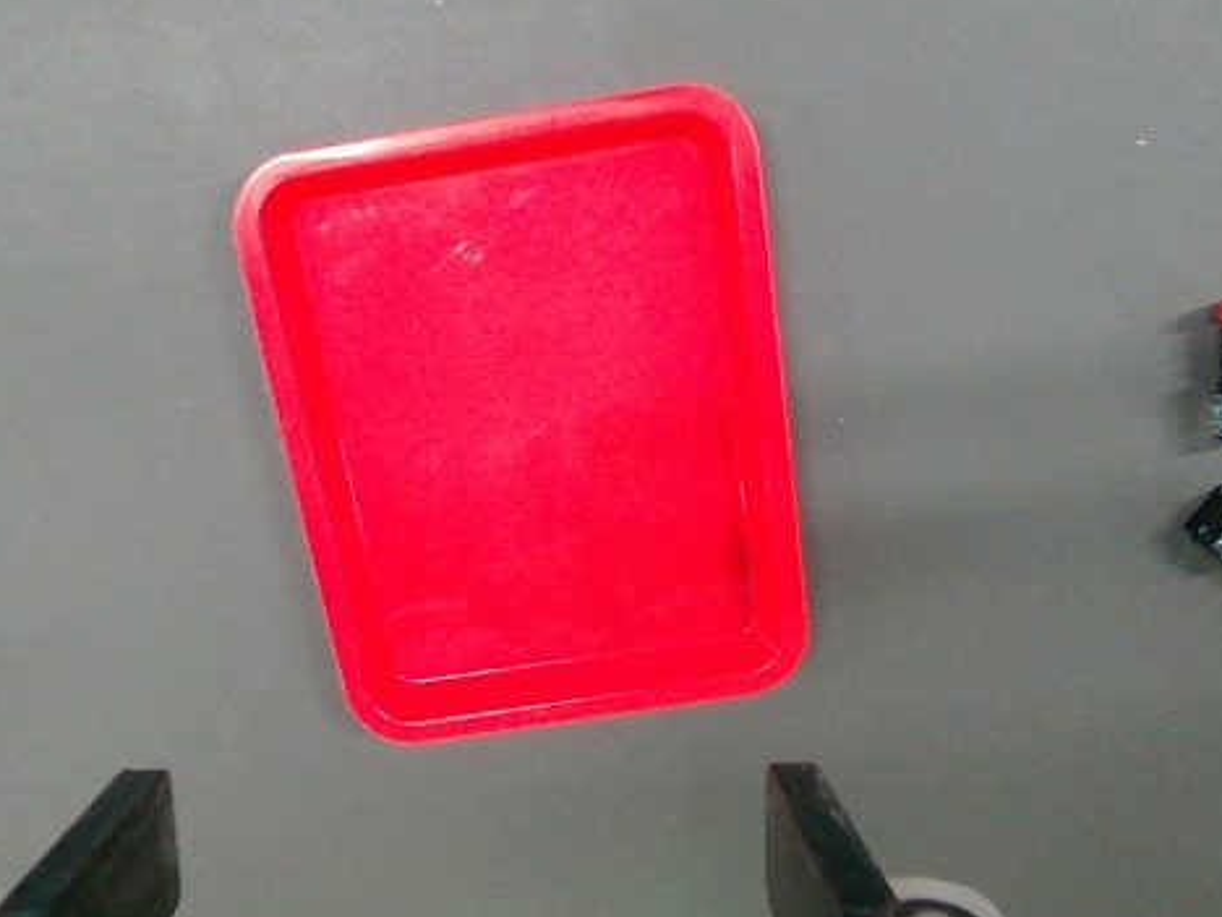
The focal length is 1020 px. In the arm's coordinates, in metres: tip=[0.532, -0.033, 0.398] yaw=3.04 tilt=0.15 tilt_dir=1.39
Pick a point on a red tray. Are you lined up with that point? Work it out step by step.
Red tray: at (515, 309)
Spot straight below the gripper: (527, 390)
Error right in the image ≈ -0.005 m
Error up in the image ≈ 0.045 m
Image right, in the arm's axes = (cos(yaw), sin(yaw)) = (cos(3.04), sin(3.04)) = (-0.995, 0.101)
Image up, in the arm's axes = (-sin(yaw), cos(yaw)) = (-0.101, -0.995)
Move = error right × image right + error up × image up = -0.005 × (-0.995, 0.101) + 0.045 × (-0.101, -0.995) = (0.000, -0.045) m
New position = tip + move = (0.532, -0.033) + (0.000, -0.045) = (0.532, -0.078) m
Length of the move = √(0.000² + (-0.045)²) = 0.045 m
Lined up (within 0.02 m)? 0.045 ≥ 0.02, so no
